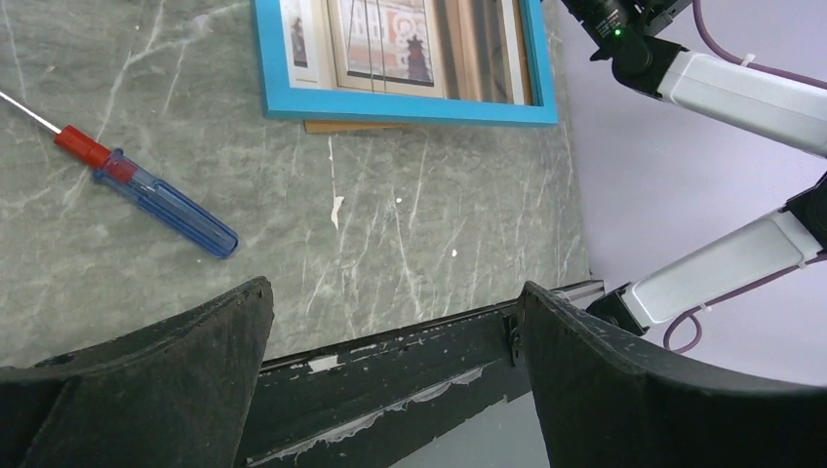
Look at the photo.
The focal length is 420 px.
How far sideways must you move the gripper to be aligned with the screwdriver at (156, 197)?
15.9 cm left
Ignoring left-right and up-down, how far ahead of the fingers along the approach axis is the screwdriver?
about 10.7 cm
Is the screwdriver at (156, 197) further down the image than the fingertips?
no
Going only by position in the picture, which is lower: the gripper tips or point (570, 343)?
point (570, 343)
